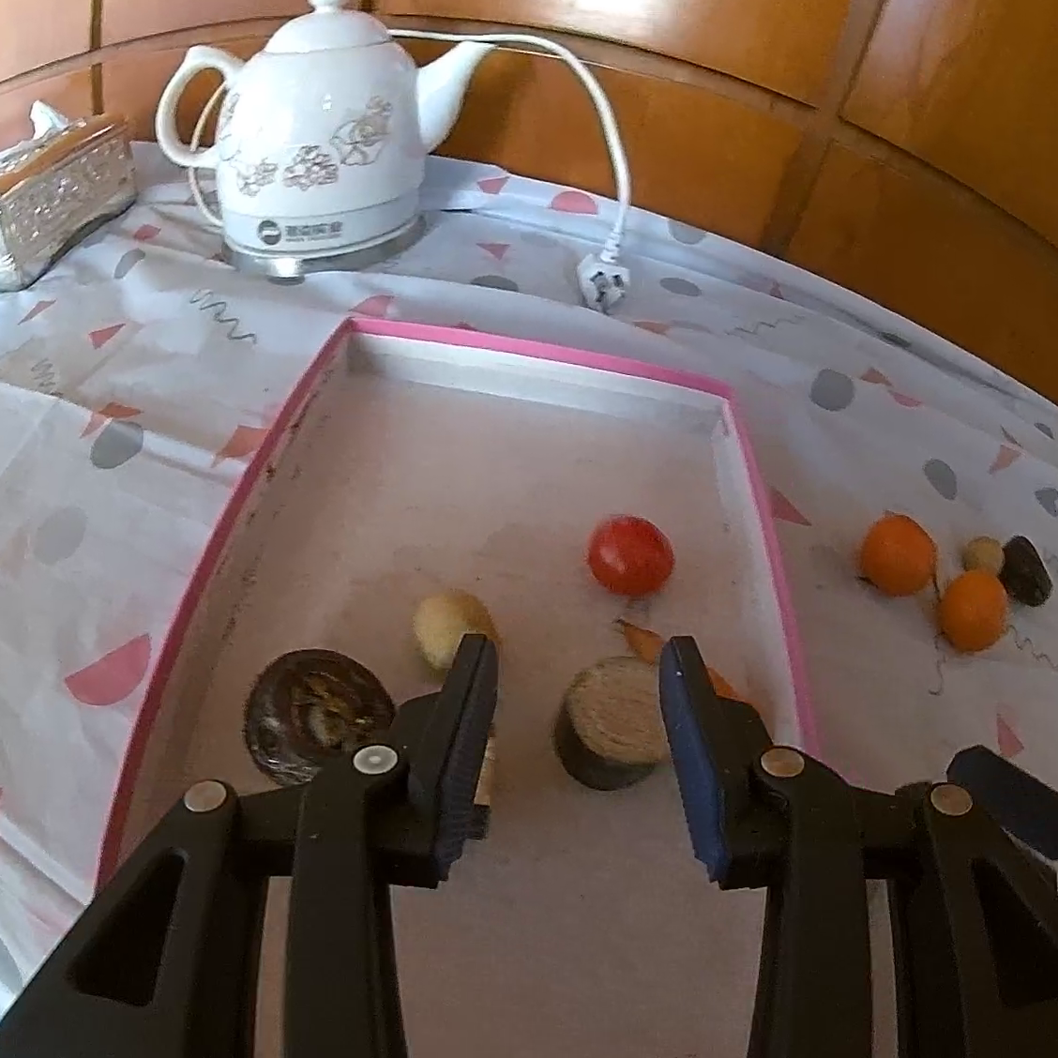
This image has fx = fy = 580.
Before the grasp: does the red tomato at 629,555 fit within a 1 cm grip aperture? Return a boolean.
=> False
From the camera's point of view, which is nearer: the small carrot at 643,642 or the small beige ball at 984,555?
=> Going with the small carrot.
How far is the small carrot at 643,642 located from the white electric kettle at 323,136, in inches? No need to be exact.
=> About 12 in.
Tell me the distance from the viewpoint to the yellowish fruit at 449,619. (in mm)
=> Looks like 161 mm.
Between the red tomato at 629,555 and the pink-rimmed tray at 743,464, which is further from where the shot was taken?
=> The pink-rimmed tray is more distant.
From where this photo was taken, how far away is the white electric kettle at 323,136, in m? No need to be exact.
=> Its depth is about 0.26 m.
